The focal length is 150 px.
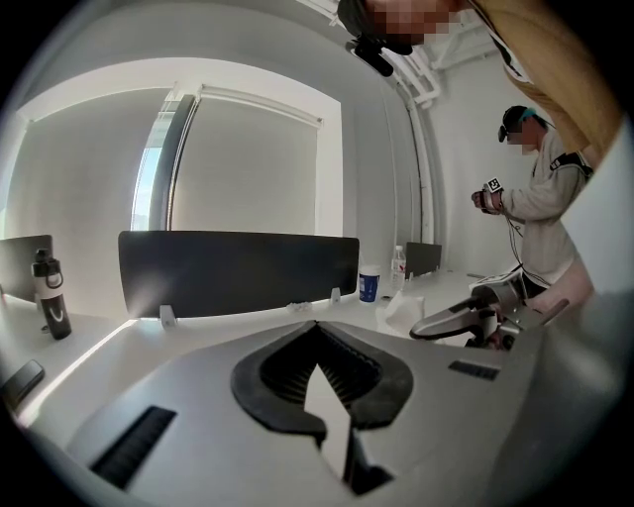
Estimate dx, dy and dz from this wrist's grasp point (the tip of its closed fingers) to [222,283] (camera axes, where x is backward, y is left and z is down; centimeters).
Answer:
(-25.7, 26.6, 3.5)

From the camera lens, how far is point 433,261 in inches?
44.47

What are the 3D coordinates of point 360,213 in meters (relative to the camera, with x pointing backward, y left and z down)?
(-0.764, -0.231, -0.204)

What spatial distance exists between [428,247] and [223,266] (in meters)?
1.315

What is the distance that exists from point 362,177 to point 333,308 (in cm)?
68.9

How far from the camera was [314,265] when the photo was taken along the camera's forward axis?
0.510 m

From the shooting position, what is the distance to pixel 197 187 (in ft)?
1.641

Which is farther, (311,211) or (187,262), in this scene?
(311,211)

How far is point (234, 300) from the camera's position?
385mm

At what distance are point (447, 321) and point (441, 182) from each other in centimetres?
206.3

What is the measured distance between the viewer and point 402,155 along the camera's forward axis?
104.6 cm

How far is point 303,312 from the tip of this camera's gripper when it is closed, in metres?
0.393

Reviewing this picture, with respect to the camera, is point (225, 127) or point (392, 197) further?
point (392, 197)

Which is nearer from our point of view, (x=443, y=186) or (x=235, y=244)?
(x=235, y=244)

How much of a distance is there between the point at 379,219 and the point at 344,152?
1.455ft

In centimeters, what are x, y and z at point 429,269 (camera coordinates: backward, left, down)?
(-109.2, -96.1, 15.6)

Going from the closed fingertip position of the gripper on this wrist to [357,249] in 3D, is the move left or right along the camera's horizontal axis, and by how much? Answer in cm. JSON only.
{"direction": "right", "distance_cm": 16.1}

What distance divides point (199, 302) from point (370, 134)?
4.029 feet

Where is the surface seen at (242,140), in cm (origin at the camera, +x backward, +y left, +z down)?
(-57.2, 35.4, -53.3)

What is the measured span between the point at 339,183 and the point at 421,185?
1.151m

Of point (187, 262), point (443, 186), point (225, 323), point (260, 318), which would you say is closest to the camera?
point (187, 262)

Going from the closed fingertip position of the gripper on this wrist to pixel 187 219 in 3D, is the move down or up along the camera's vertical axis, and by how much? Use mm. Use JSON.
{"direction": "up", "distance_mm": 185}

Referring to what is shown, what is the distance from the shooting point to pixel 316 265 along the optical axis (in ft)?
1.687

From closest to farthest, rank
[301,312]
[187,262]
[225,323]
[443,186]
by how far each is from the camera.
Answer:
[187,262], [225,323], [301,312], [443,186]

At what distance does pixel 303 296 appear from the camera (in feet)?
1.636

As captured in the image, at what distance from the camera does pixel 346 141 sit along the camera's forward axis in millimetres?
653

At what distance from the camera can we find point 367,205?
2.597 ft
